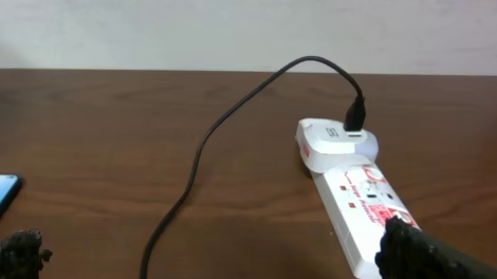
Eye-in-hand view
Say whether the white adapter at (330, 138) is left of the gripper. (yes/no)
No
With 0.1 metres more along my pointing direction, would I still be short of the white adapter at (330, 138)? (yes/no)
Yes
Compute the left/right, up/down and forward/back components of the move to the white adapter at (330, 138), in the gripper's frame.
0.125 metres right, 0.070 metres down, 0.229 metres forward
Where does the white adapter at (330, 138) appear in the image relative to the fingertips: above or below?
Above
